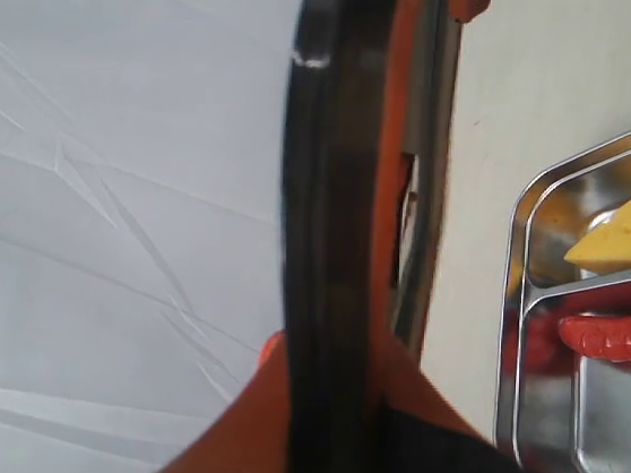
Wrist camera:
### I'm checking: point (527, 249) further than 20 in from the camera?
no

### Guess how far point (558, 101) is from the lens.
around 0.522 m

